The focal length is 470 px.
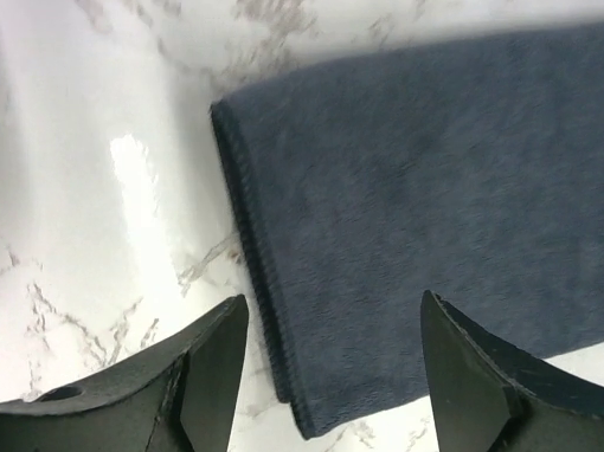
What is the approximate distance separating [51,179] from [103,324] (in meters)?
0.069

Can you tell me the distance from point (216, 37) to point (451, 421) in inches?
6.65

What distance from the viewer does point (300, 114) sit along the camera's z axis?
0.192 metres

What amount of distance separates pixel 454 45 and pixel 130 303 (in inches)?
7.45

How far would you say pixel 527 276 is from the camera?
240mm

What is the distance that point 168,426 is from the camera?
0.082 meters

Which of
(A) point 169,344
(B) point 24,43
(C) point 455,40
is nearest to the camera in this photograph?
(A) point 169,344

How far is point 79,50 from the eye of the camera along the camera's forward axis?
0.190 meters

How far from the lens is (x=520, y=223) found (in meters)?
0.231

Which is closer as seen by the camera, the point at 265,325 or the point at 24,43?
the point at 24,43

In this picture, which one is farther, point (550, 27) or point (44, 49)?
point (550, 27)

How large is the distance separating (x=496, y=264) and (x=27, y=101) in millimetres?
224

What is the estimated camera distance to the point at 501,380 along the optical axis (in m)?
0.078

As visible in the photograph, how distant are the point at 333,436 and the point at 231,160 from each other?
17.0 centimetres

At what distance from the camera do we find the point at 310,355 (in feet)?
0.733

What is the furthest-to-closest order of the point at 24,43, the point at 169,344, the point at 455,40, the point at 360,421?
the point at 360,421
the point at 455,40
the point at 24,43
the point at 169,344

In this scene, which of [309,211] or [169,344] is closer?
[169,344]

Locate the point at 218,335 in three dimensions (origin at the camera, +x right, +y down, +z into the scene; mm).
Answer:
(-20, 27, 114)

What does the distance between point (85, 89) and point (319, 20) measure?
0.099m

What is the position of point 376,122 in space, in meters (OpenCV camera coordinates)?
(0.032, -0.045, 0.201)

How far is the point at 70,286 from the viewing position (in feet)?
0.700

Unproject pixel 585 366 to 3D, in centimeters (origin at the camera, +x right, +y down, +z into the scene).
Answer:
(18.4, 9.1, 28.3)

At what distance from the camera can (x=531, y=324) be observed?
0.812ft
